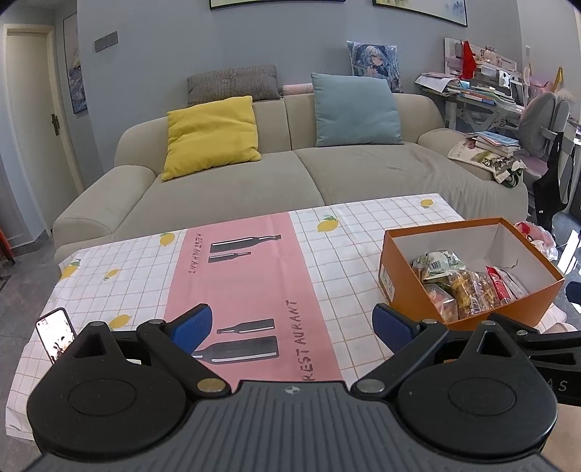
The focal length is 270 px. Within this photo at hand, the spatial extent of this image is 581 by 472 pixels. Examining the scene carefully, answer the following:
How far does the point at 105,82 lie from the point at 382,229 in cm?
174.0

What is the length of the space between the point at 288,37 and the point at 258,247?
51.94 inches

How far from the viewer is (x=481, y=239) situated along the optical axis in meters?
0.471

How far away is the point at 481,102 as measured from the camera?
1.026 m

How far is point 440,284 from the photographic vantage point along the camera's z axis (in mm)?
402

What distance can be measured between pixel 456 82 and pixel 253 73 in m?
1.232

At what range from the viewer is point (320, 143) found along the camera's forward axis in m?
1.260

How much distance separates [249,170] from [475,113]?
4.797 feet

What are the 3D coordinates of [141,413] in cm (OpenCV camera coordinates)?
(-3.4, 3.8, 4.5)

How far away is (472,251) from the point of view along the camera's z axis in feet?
1.598

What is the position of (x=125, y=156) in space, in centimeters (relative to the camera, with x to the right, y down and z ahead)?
(-92.4, -47.9, 123.8)

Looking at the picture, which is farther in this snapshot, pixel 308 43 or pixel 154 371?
pixel 308 43

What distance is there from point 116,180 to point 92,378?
4.226 feet

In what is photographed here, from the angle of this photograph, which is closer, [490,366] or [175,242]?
[490,366]

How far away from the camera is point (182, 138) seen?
3.695 feet

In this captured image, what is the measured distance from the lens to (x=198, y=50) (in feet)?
3.868

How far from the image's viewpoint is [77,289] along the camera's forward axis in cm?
53.8

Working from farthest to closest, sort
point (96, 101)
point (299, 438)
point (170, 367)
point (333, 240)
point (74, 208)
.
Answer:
point (96, 101), point (74, 208), point (333, 240), point (170, 367), point (299, 438)

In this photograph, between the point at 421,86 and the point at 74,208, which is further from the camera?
the point at 421,86

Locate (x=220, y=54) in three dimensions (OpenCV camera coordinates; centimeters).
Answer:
(-40.1, -106.6, 121.6)

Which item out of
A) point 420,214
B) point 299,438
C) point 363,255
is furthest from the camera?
point 420,214

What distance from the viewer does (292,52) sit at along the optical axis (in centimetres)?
127.0

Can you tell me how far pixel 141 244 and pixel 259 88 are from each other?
1041 mm
